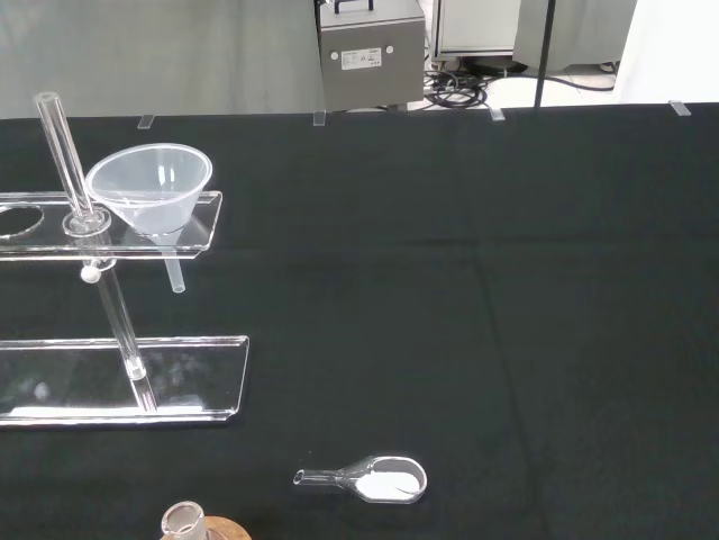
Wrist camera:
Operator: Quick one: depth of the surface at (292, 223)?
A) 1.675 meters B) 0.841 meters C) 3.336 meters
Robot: B
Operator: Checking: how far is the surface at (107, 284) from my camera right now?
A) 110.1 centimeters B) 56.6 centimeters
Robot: B
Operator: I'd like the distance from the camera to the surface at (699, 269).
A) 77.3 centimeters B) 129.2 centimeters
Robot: A
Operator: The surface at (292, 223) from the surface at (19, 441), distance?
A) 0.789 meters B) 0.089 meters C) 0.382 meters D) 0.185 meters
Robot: C
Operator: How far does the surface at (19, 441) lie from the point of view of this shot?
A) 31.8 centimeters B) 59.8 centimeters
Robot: B
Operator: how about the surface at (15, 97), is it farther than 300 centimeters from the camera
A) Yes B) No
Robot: B
